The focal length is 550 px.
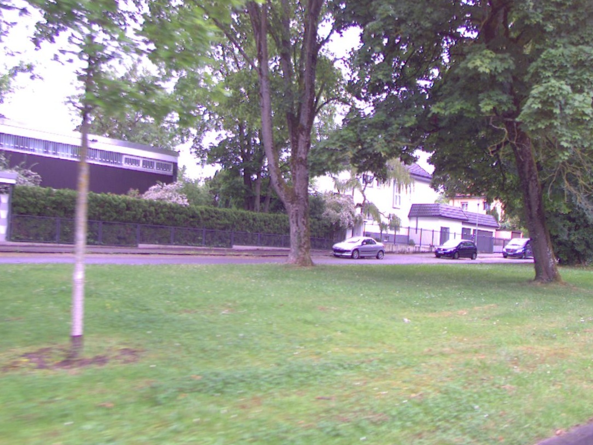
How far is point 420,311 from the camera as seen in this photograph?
9.16 m

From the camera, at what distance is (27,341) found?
561 cm

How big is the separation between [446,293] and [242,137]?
26.8 metres

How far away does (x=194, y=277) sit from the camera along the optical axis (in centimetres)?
1239

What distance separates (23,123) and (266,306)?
26.7 metres

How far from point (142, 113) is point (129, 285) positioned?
217 inches

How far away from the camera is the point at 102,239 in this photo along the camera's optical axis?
27.2 m

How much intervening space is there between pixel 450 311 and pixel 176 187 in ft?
81.2

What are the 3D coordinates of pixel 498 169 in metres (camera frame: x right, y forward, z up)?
(7.18, 19.51, 1.79)

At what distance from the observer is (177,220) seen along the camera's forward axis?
30.0m

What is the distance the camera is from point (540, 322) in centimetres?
898

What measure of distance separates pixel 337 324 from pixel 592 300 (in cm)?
783

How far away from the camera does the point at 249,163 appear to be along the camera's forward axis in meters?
35.4

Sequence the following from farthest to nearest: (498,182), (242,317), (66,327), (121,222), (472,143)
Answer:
(121,222)
(498,182)
(472,143)
(242,317)
(66,327)

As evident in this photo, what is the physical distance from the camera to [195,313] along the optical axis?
24.6 ft

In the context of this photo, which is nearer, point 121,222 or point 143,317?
point 143,317

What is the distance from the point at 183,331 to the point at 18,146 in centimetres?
2788

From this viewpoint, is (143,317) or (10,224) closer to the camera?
(143,317)

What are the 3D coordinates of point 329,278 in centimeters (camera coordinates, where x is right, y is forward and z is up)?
(88, 1464, -145)

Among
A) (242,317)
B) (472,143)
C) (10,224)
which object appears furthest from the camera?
(10,224)

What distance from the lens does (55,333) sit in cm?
595

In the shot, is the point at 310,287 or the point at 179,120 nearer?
the point at 179,120

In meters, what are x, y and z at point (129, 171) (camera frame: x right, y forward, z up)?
(-10.50, 34.32, 3.06)
